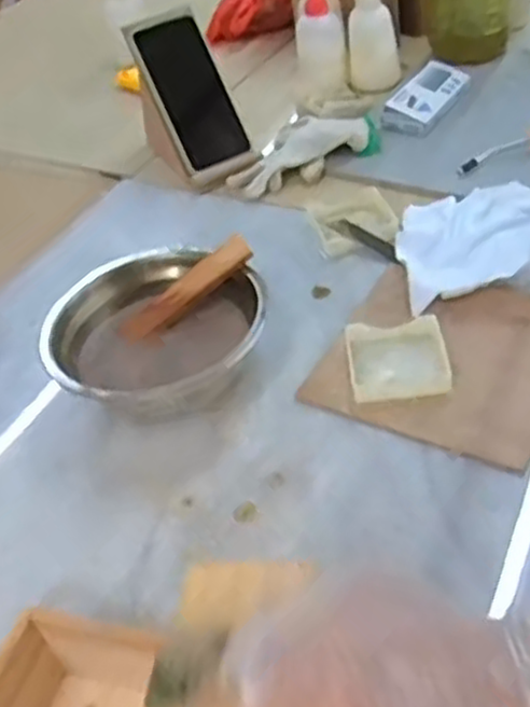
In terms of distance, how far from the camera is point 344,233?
29.57 inches

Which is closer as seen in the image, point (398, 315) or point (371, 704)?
point (371, 704)

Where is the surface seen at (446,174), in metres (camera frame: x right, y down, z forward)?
(0.206, -0.203, 0.880)

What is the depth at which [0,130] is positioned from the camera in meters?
1.38

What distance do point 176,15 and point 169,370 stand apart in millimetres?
462

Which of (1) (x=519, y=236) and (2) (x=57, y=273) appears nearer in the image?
(1) (x=519, y=236)

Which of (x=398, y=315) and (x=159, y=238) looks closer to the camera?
(x=398, y=315)

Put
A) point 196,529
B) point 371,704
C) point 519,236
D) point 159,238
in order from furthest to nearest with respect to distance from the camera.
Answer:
1. point 159,238
2. point 519,236
3. point 196,529
4. point 371,704

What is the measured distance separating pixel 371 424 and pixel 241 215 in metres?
0.31

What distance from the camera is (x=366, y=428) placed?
57.9cm

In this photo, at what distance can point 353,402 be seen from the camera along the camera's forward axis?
0.60 m

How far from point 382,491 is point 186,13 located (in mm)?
617

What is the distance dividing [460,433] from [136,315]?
269mm

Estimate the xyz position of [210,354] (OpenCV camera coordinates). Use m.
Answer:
(-0.044, 0.000, 0.652)

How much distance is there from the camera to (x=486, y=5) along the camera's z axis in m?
1.00

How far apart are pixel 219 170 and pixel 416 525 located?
0.49m

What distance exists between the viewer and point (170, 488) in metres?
0.58

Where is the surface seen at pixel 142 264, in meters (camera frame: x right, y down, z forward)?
(-0.097, -0.071, 0.636)

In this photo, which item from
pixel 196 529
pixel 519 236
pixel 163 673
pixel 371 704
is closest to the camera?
pixel 371 704

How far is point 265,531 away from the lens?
534mm

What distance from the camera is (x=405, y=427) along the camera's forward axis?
578 mm

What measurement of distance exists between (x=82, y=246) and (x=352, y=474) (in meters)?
0.40

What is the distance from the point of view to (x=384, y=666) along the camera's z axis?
0.910 ft
